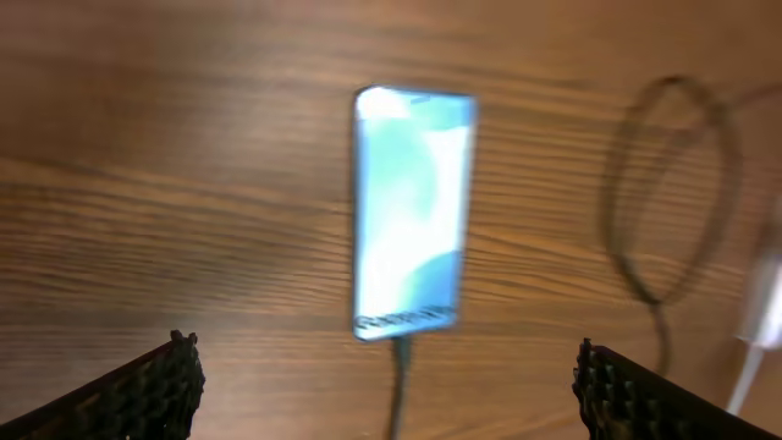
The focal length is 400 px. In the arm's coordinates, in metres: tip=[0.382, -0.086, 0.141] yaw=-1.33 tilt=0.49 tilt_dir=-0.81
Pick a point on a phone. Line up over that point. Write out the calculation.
Phone: pixel (411, 210)
Where the gripper would land: (281, 227)
Gap right in the image ≈ 0.077 m
Gap up in the image ≈ 0.005 m
Image right, in the arm's axes = (cos(yaw), sin(yaw)) = (cos(-1.33), sin(-1.33)) = (0.238, -0.971)
Image up, in the arm's axes = (-sin(yaw), cos(yaw)) = (0.971, 0.238)
Move = gap right * image right + gap up * image up = 0.077 * (0.238, -0.971) + 0.005 * (0.971, 0.238) = (0.023, -0.074) m
Target = tip + move = (0.382, -0.086) + (0.023, -0.074) = (0.405, -0.160) m
Length of the move = sqrt(0.023^2 + (-0.074)^2) = 0.077 m
Lined up to begin with (within 0.02 m)? 0.077 >= 0.02, so no
